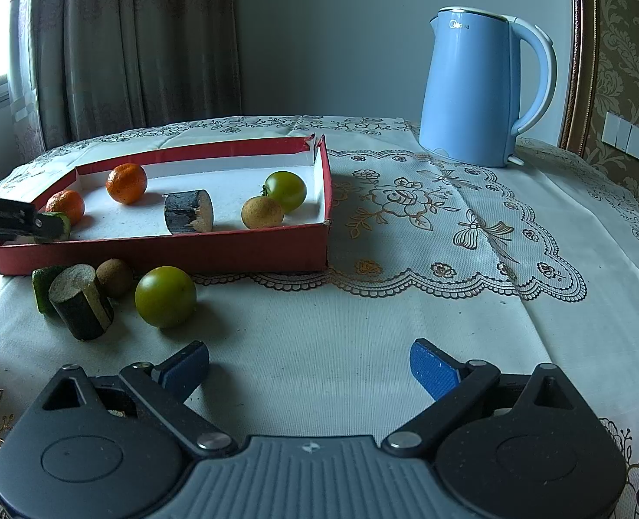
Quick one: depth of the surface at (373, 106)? About 107.7 cm from the camera.
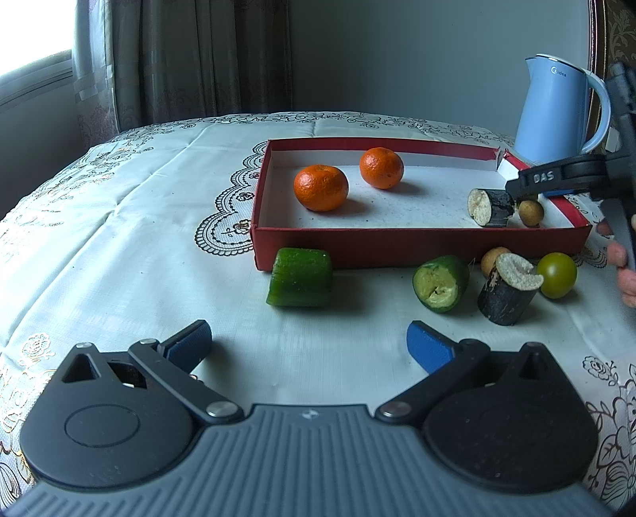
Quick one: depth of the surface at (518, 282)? About 13.8 cm from the camera.
